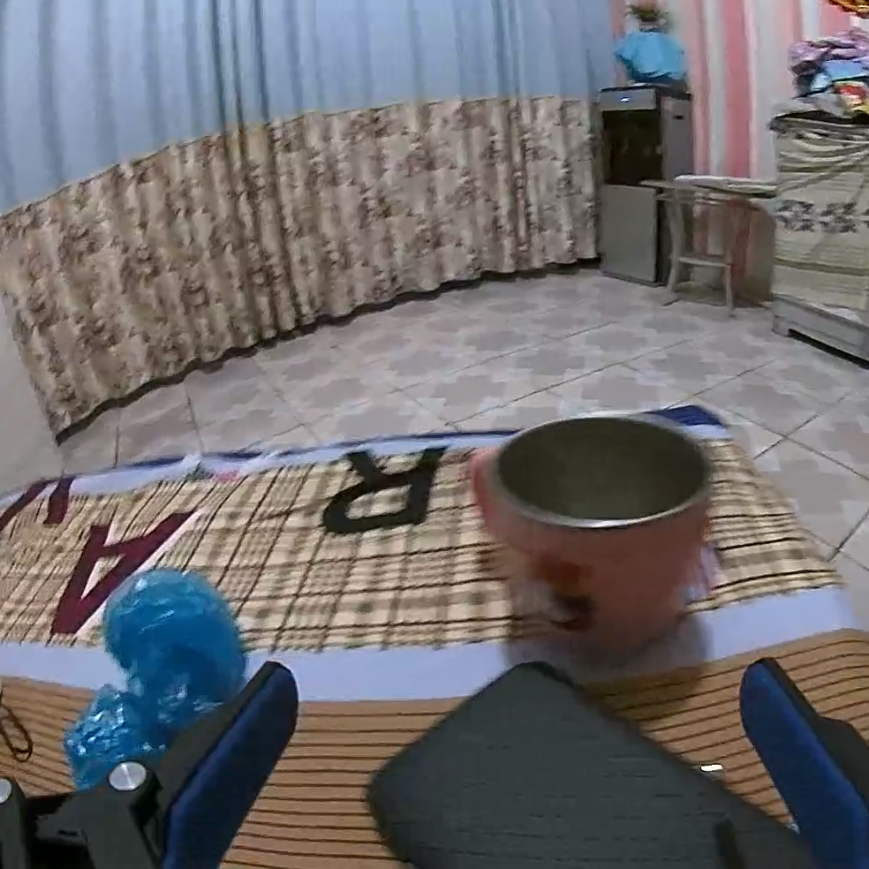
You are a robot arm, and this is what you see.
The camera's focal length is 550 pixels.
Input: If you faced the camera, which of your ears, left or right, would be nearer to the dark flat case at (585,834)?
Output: Left.
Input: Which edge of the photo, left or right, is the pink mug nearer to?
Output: Right.
